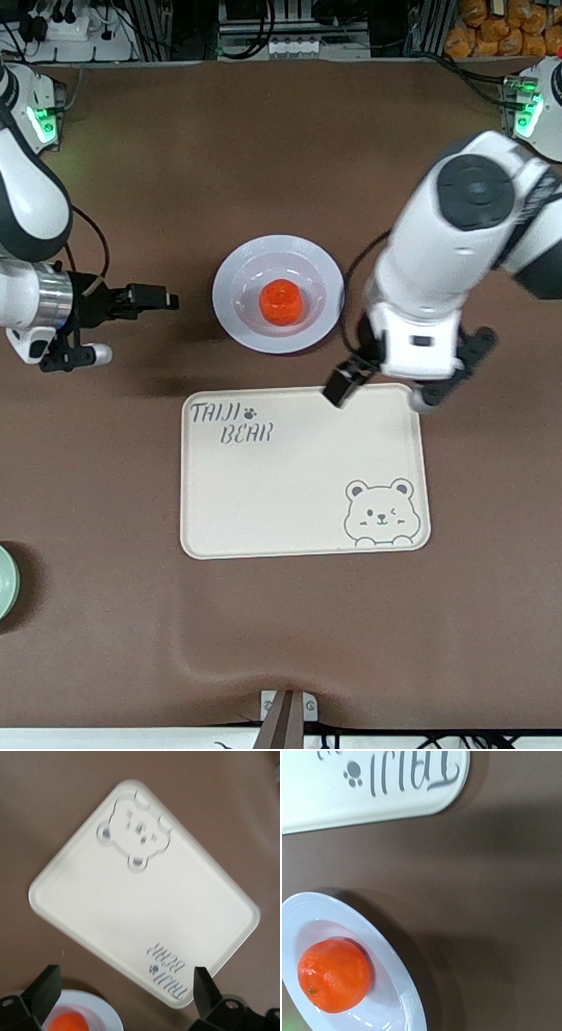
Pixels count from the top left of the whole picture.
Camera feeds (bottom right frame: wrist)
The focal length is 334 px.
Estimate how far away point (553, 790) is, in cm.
18.7
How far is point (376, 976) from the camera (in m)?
0.34
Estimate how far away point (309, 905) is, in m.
0.32
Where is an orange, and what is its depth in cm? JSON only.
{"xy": [335, 975], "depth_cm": 31.0}
